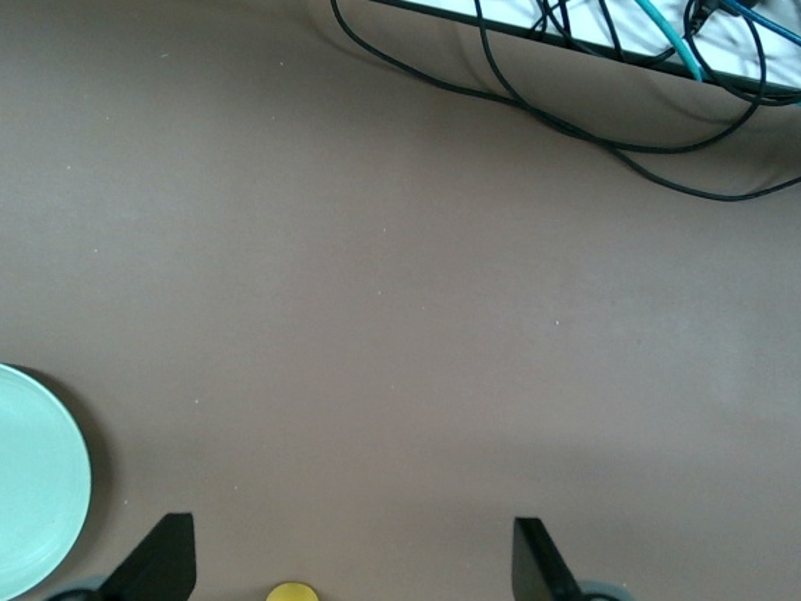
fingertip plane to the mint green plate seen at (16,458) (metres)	0.272
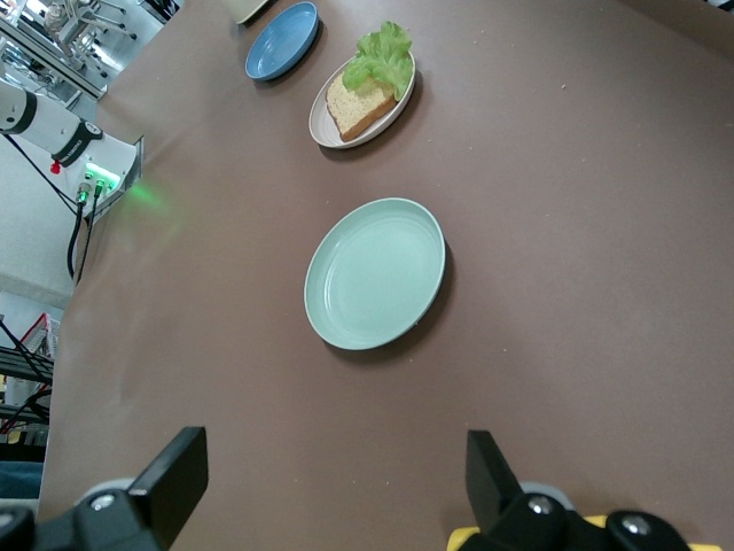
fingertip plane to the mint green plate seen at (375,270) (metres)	0.397
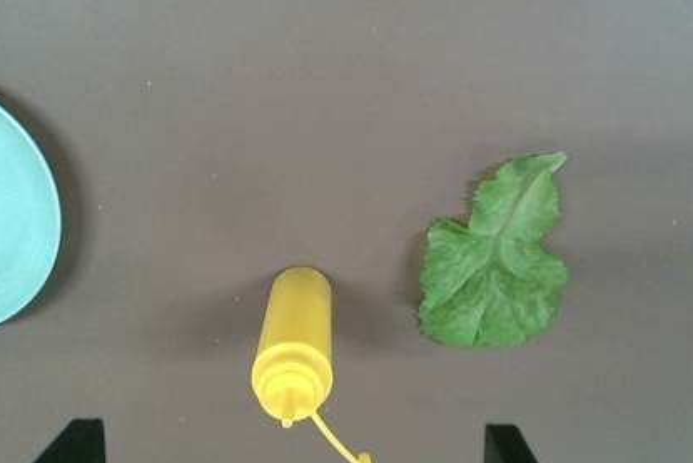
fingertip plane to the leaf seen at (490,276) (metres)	0.333
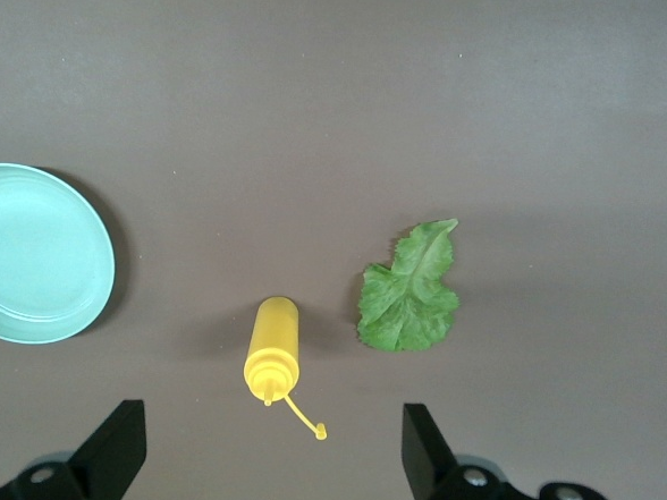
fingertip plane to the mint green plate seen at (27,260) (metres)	0.324
